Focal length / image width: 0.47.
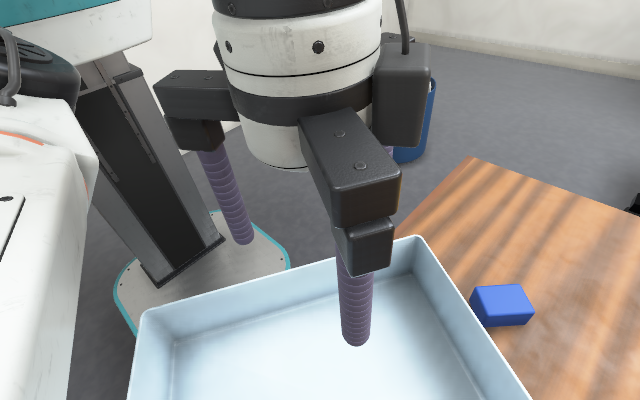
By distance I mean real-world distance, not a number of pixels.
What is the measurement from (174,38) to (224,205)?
6.218 ft

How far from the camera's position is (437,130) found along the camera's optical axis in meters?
1.988

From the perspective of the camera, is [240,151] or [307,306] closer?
[307,306]

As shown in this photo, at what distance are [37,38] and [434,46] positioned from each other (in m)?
3.315

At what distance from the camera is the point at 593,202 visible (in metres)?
0.453

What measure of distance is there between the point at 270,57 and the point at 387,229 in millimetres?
71

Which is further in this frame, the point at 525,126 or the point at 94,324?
the point at 525,126

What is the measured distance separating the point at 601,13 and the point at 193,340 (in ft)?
10.459

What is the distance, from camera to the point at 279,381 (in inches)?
12.40

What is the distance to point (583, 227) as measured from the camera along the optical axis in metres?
0.422

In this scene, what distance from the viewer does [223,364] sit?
33.2cm

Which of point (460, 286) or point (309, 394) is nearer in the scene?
point (309, 394)

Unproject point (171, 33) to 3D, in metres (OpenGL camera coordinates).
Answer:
(-0.810, 0.908, -1.691)

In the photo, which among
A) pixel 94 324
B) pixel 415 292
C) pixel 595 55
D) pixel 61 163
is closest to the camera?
pixel 61 163

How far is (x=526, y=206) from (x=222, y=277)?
0.869 meters

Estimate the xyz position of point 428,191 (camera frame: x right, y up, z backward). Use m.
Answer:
(0.556, 0.044, -1.590)

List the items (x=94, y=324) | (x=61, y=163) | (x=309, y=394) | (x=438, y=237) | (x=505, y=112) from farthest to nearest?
(x=505, y=112) → (x=94, y=324) → (x=438, y=237) → (x=309, y=394) → (x=61, y=163)

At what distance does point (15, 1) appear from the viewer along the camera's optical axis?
0.397 meters

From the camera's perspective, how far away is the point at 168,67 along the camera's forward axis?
1.754 metres

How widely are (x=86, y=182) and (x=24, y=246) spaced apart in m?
0.098

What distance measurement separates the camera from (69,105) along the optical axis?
0.254m

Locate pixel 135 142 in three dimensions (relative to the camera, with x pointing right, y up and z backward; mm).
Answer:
(-455, 142, -765)

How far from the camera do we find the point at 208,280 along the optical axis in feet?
3.311
